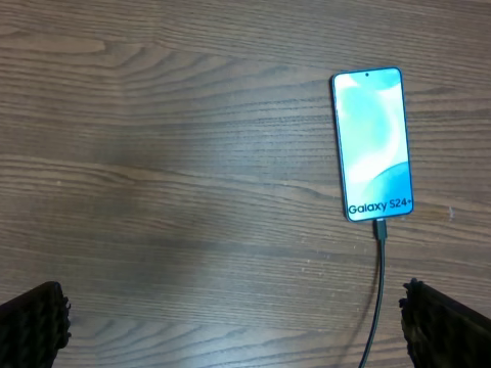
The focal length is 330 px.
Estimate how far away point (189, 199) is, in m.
0.347
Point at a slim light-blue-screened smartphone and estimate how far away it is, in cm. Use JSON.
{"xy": [367, 90], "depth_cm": 34.4}
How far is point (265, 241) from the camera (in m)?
0.356
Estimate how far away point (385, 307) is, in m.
0.371
